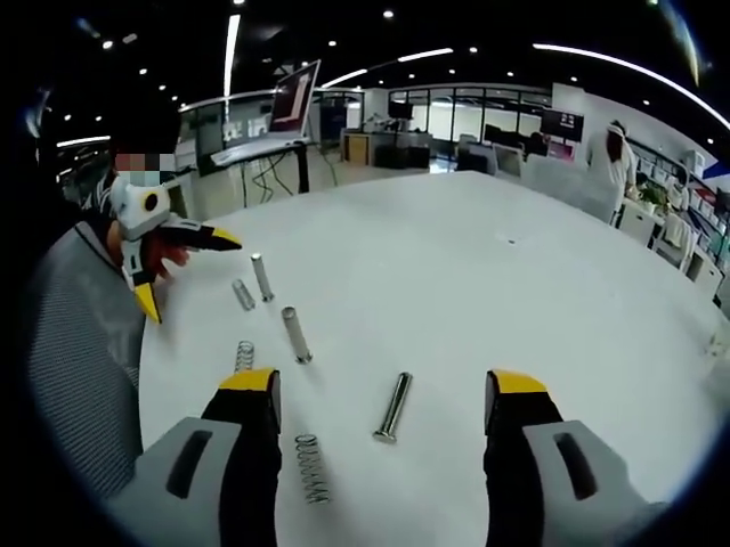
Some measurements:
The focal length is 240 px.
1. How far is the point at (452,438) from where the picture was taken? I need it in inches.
5.5 inches
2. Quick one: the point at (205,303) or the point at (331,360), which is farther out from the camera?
the point at (205,303)
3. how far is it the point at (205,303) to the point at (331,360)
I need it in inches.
7.6 inches
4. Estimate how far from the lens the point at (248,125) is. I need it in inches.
167.7 inches
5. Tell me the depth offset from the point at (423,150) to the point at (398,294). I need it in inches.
-167.2 inches
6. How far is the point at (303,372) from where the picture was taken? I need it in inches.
7.5 inches
